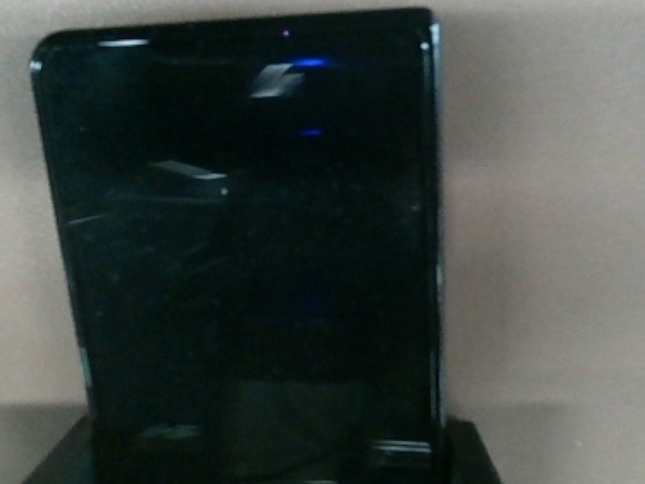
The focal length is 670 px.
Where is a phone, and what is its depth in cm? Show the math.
Position in the image: (244, 172)
Edges: (76, 329), (438, 306)
Size in pixels = √((438 − 76)² + (329 − 306)²) = 363 px
Actual size ≈ 6.8 cm
Distance from the camera = focal length × actual size ÷ size in pixels = 670 × 6.8 ÷ 363 = 12.6 cm
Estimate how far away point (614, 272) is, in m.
0.14
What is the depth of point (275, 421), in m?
0.13
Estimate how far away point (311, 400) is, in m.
0.13
